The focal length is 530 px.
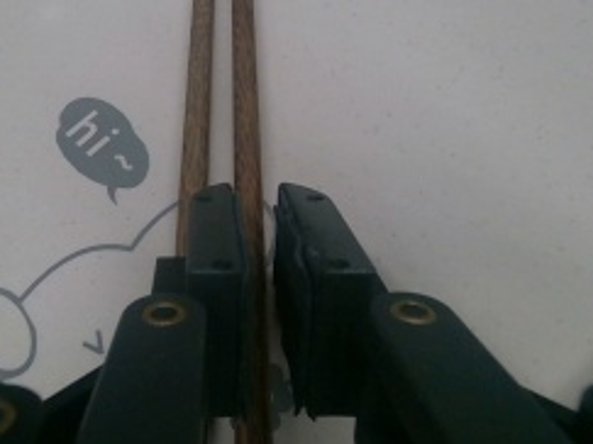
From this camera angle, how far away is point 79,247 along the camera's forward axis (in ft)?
0.386

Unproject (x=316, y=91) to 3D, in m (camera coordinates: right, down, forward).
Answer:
(0.005, -0.034, 0.138)

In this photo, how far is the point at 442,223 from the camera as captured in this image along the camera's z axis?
0.125 m

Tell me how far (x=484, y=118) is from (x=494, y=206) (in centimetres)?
2.4

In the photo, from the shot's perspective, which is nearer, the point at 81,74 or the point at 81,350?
the point at 81,350

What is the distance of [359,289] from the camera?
76 millimetres

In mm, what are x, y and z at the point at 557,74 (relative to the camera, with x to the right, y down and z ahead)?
(64, -37, 143)

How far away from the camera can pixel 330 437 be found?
0.096 metres

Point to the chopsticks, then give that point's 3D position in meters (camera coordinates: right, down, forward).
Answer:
[203,50], at (-0.025, -0.047, 0.142)

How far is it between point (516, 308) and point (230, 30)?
0.324 feet

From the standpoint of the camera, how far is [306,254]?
0.263 ft

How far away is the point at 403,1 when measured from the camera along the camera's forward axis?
0.151 m

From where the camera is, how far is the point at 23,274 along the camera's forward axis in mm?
115

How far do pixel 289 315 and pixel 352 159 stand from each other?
0.056 metres

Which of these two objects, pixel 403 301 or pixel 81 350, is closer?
pixel 403 301

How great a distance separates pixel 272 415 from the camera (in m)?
0.088

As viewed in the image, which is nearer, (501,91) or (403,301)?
(403,301)

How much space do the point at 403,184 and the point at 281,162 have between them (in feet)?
0.094
